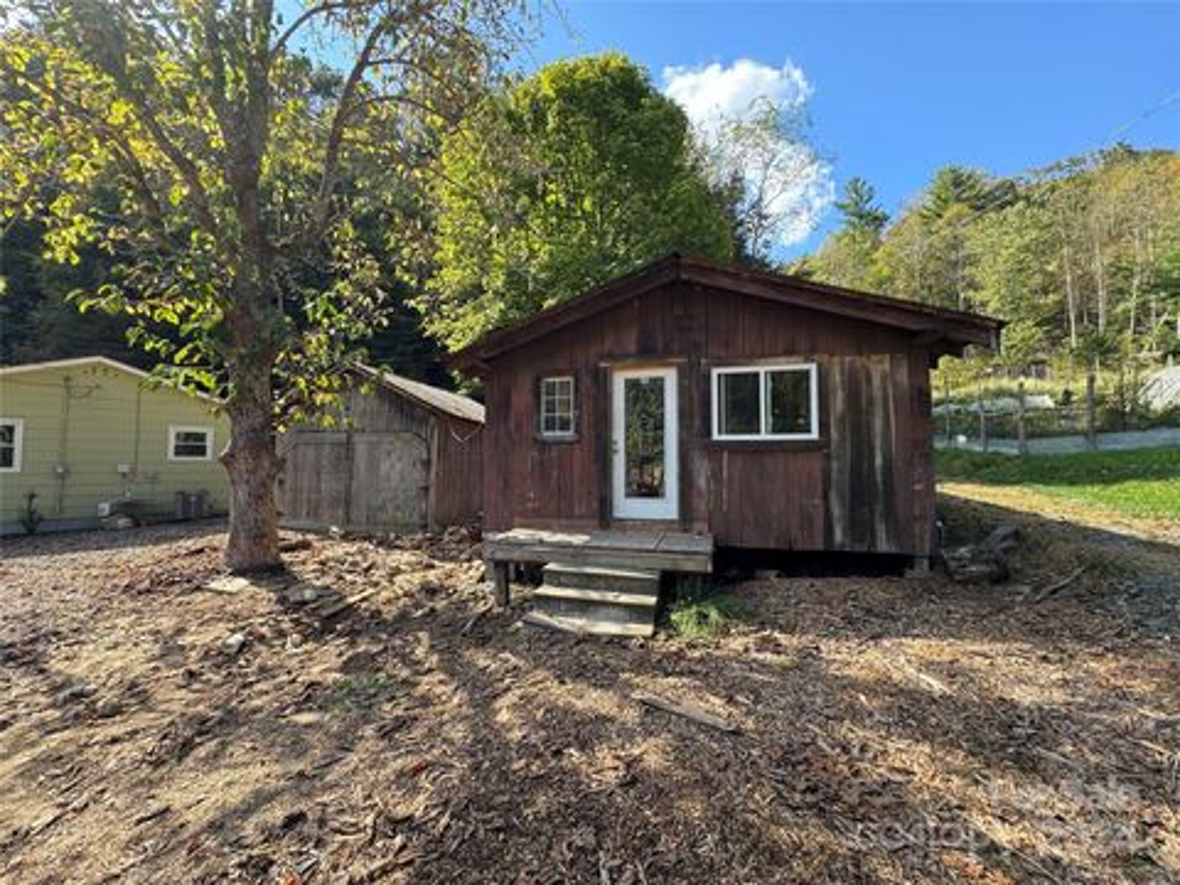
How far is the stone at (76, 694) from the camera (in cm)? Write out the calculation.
Edges: (56, 697), (96, 690)
Real size: about 31.5 cm
Size in the image = sqrt((96 - 56)^2 + (697 - 690)^2) = 41 px
Focal length: about 610 px
Depth = focal length * real size / size in the image = 610 * 31.5 / 41 = 468.7 cm
